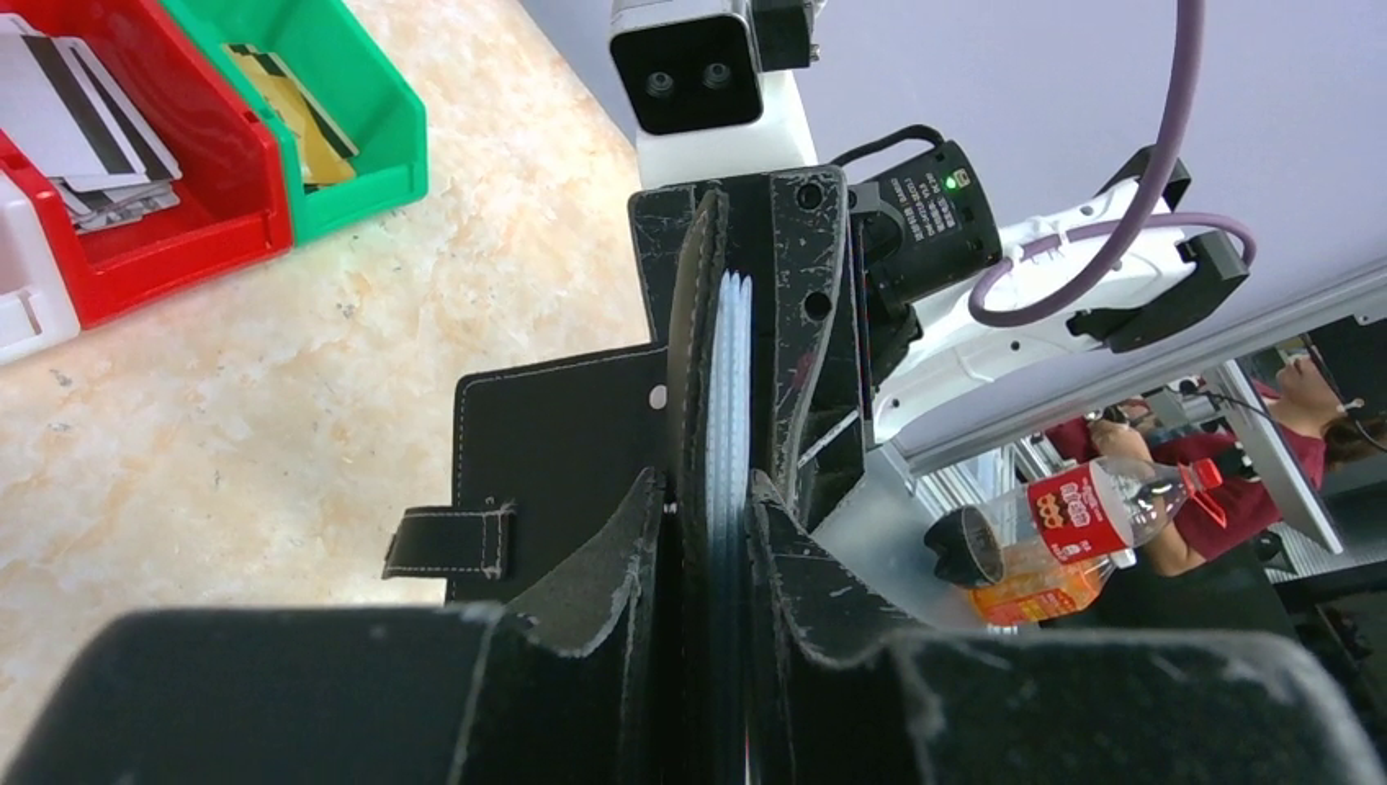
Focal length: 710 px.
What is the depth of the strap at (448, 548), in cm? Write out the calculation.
Physical span ≈ 2.1 cm
Edges: (447, 508), (450, 583)
Apparent span = sqrt((450 - 447)^2 + (583 - 508)^2) = 75 px
Depth = focal length * physical span / apparent span = 710 * 2.1 / 75 = 19.9 cm
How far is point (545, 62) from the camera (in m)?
0.760
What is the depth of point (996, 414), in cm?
92.2
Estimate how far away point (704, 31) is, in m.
0.198
